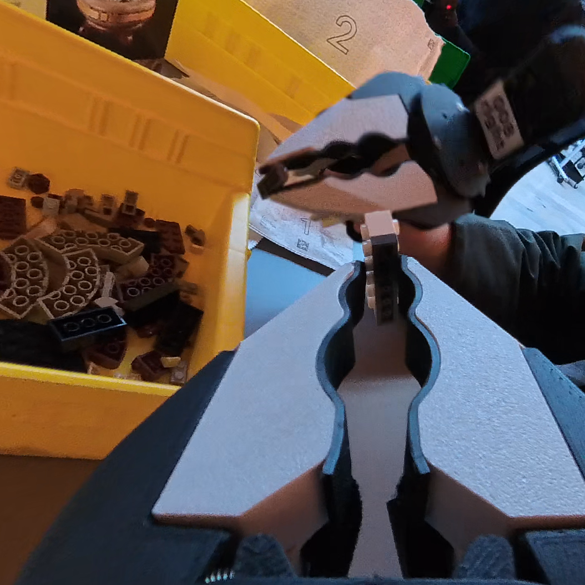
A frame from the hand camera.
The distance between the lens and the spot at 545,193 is 3471 mm.
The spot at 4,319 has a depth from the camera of 261 mm.
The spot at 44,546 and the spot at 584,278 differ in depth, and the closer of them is the spot at 44,546.
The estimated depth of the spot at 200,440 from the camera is 80 mm.
